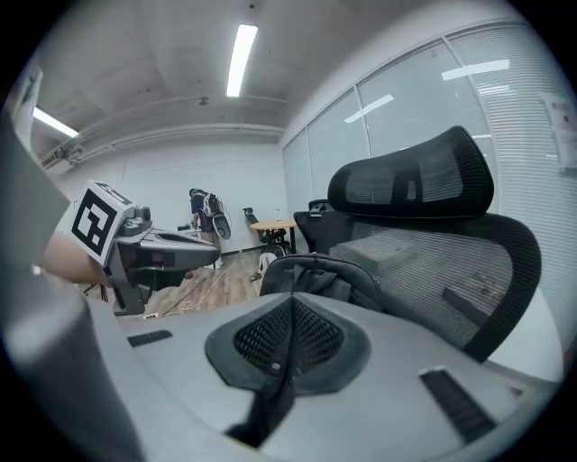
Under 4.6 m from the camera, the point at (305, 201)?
Yes

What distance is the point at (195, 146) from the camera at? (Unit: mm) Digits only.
2335

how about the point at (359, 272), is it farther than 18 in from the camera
No

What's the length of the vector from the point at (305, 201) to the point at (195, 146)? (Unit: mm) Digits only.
2676

